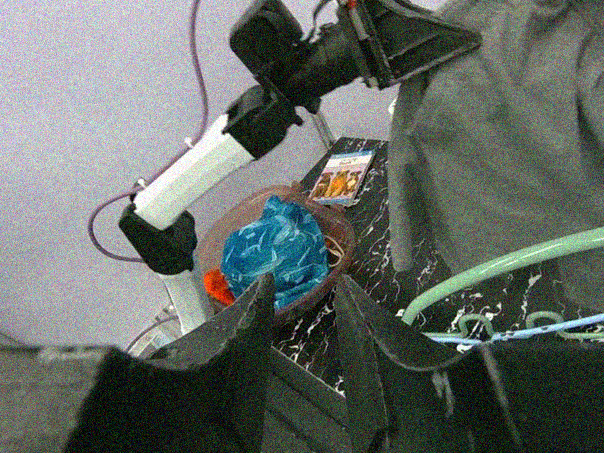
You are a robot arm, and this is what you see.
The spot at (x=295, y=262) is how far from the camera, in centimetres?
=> About 82.1 centimetres.
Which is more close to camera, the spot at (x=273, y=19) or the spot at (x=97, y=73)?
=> That would be the spot at (x=273, y=19).
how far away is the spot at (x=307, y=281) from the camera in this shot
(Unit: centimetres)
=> Its depth is about 77.7 centimetres.
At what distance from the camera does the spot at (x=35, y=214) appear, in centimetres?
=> Depth: 77.6 centimetres.
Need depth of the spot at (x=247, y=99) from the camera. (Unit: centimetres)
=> The depth is 44.2 centimetres.
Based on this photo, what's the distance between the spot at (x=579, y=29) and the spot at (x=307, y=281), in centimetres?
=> I'd say 59.4 centimetres.
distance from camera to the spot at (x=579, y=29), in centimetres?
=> Roughly 29.4 centimetres from the viewpoint.
